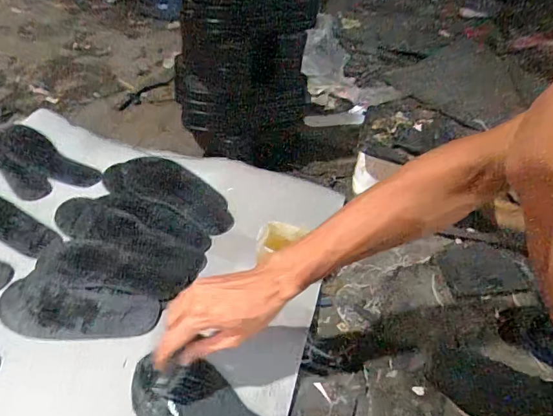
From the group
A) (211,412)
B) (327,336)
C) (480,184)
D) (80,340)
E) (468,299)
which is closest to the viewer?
(480,184)

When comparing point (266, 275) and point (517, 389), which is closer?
point (266, 275)

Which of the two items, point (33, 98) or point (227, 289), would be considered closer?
point (227, 289)

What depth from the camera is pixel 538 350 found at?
624mm

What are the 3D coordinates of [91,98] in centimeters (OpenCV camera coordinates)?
(-48.2, -28.4, 104.3)

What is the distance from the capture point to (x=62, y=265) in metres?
0.635

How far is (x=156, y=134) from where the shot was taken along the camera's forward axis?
113.4cm

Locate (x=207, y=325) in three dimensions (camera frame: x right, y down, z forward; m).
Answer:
(-0.075, 0.127, 0.434)

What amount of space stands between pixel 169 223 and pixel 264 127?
0.901ft

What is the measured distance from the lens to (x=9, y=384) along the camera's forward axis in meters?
0.504

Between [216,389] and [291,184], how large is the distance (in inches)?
17.42

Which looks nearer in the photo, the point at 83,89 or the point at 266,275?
the point at 266,275

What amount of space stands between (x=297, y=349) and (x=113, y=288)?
29.0cm

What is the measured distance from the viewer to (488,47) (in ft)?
2.251

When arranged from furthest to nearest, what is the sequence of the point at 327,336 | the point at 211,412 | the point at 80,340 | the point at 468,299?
the point at 468,299
the point at 327,336
the point at 80,340
the point at 211,412

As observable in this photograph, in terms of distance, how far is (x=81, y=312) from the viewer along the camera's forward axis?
1.888ft

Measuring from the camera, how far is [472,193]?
0.433m

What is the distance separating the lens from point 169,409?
0.471m

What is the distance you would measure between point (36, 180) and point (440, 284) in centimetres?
76.7

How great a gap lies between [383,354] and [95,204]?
0.562 m

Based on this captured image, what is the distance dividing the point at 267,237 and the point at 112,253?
0.255 metres

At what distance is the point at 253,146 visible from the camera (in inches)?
34.30

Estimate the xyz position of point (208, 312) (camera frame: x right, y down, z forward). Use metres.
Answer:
(-0.073, 0.113, 0.431)
